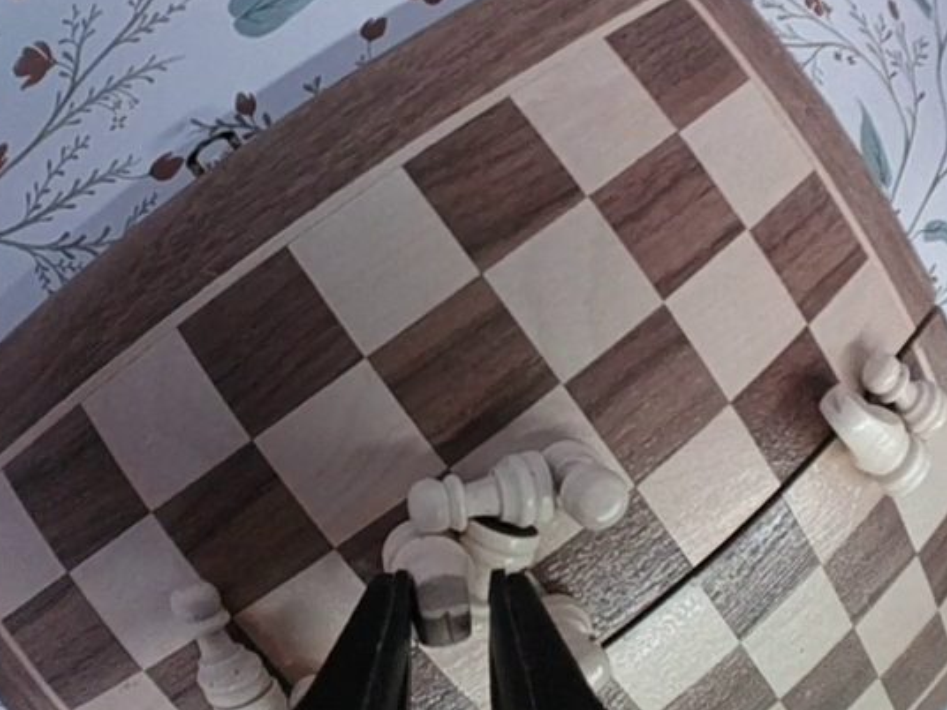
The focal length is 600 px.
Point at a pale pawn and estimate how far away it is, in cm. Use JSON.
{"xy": [515, 493], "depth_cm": 11.0}
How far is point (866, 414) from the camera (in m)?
0.118
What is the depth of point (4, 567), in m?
0.112
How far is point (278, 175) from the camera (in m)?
0.128
